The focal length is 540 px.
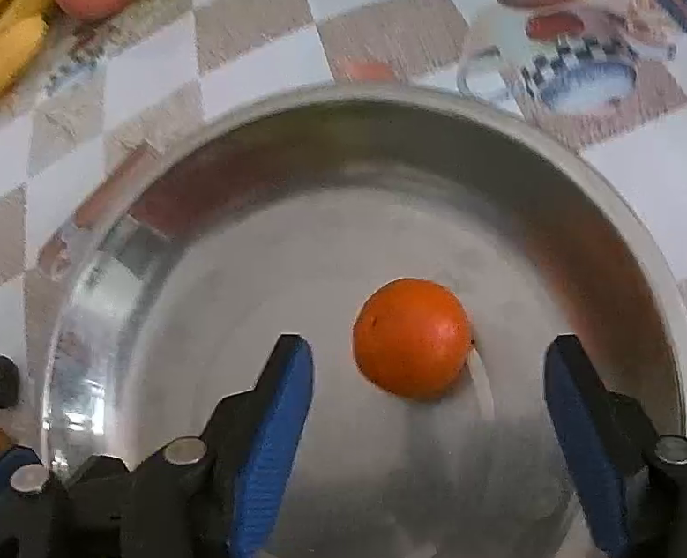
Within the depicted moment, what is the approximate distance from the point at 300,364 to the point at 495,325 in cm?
8.5

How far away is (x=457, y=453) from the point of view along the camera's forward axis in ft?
0.551

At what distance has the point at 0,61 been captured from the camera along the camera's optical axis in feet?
1.056

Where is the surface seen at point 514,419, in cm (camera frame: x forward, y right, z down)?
(16.5, 5.4, 4.6)

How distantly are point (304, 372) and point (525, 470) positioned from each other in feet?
0.283

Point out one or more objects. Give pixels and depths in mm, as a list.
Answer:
- bowl (648, 283): 132 mm
- orange tangerine (412, 351): 153 mm

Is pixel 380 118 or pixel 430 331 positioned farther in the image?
pixel 380 118

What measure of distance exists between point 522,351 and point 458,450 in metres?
0.039

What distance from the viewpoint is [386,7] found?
9.42 inches

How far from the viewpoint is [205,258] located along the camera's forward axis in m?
0.221

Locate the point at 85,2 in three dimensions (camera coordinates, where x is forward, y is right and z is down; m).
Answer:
(0.298, -0.180, -0.175)

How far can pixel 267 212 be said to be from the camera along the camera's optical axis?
0.711 feet

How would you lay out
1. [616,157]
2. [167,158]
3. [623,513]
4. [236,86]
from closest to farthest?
1. [623,513]
2. [616,157]
3. [167,158]
4. [236,86]

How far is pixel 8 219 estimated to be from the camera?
288mm

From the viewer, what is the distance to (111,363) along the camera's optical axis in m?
0.214

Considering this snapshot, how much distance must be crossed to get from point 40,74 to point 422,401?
0.347m

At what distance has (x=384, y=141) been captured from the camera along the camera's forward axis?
0.192 metres

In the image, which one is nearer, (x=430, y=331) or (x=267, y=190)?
(x=430, y=331)
